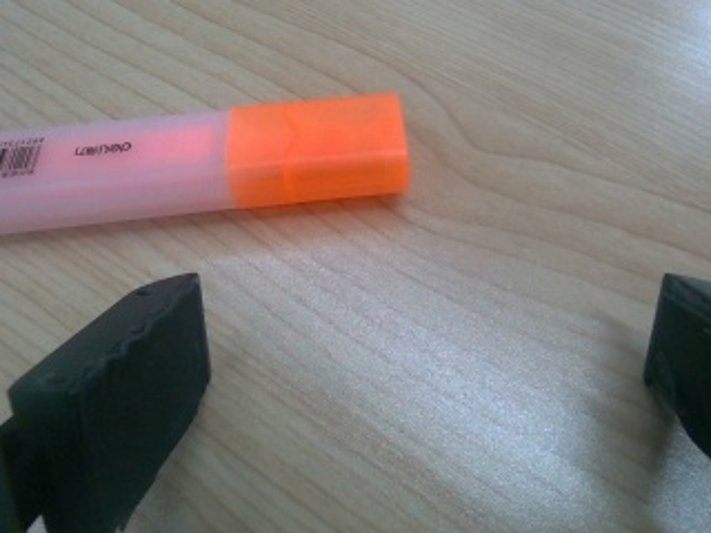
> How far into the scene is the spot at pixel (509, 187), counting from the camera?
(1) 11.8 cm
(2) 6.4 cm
1
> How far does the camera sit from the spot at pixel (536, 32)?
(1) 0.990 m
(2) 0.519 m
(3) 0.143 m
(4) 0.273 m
3
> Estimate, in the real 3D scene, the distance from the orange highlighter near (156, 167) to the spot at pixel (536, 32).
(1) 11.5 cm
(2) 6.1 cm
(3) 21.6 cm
1
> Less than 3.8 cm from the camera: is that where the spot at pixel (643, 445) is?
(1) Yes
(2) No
2
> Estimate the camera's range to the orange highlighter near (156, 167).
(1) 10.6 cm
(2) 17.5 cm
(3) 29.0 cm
1
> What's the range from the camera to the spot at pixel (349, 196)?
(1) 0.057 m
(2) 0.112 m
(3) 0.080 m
2
